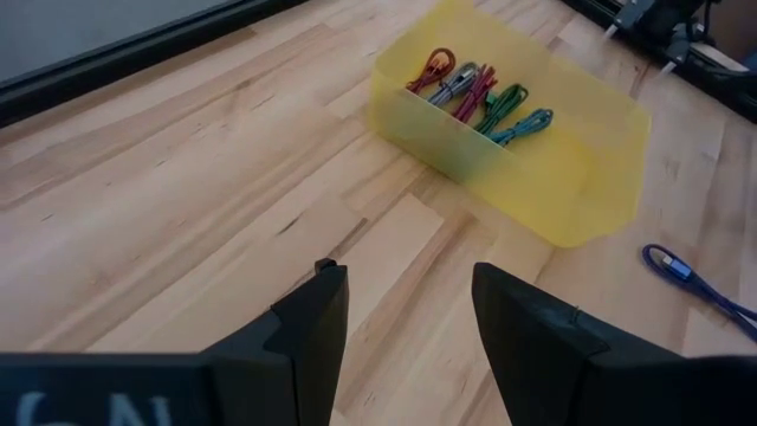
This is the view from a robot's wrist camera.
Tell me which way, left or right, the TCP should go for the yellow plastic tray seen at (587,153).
right
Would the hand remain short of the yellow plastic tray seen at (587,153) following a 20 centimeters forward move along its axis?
Yep
